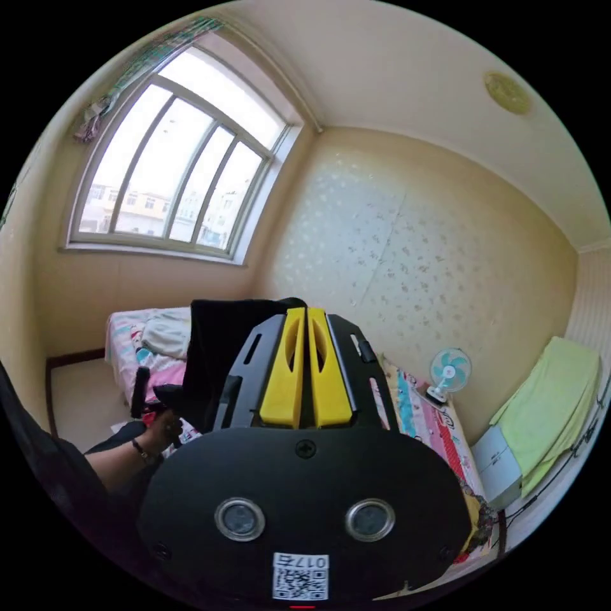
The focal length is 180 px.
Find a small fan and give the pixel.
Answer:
[449,371]

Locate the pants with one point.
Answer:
(213, 356)

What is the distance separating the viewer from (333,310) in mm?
2221

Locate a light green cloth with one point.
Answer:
(554, 407)
